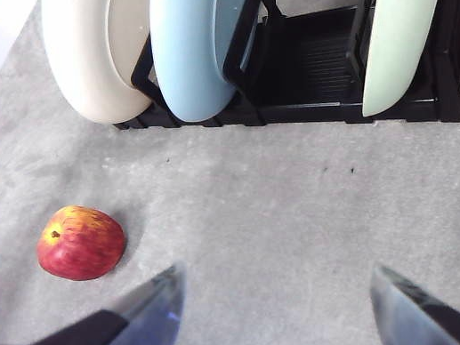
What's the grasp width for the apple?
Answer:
0.076m
